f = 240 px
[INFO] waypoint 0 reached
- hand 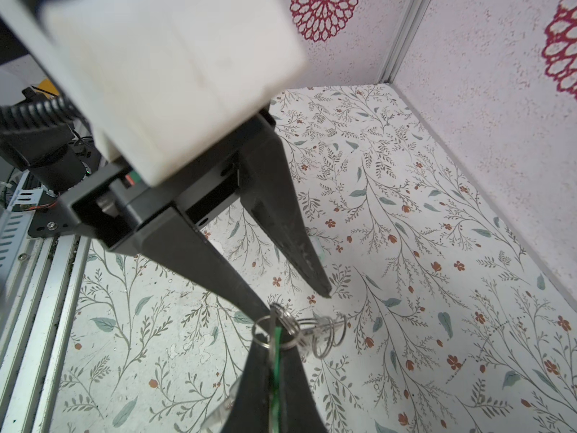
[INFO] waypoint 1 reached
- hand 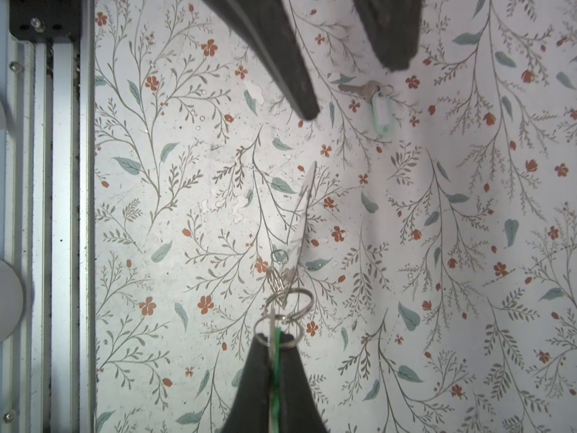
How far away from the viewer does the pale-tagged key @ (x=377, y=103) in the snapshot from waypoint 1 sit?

0.296 m.

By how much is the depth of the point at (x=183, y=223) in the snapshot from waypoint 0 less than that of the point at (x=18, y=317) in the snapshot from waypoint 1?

0.146 m.

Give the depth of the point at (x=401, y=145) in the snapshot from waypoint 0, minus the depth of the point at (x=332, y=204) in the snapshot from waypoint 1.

0.270 m.

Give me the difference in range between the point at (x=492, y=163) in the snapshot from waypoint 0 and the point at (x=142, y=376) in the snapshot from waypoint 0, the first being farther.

0.242 m.

